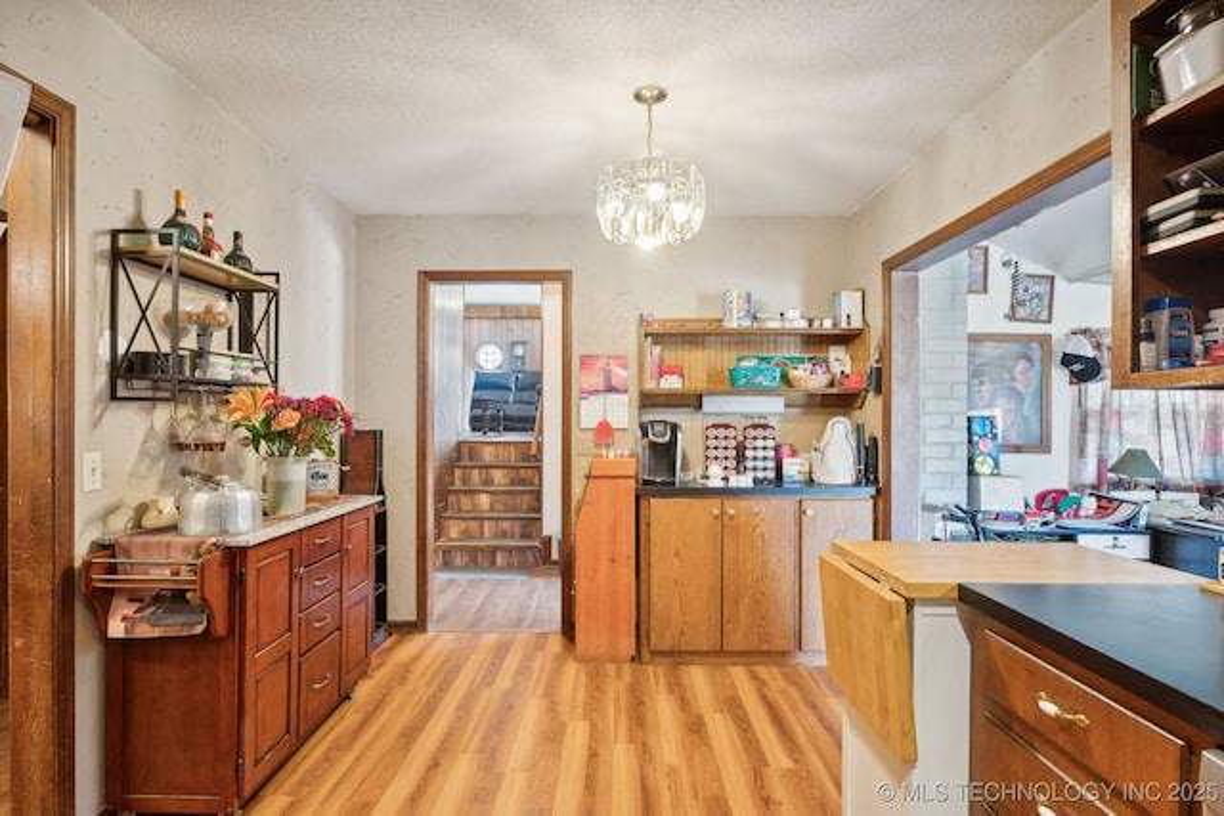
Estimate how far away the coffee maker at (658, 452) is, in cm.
371.5
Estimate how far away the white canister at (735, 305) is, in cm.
370.1
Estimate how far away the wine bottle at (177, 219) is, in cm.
211.8
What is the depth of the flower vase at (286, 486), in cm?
237.9
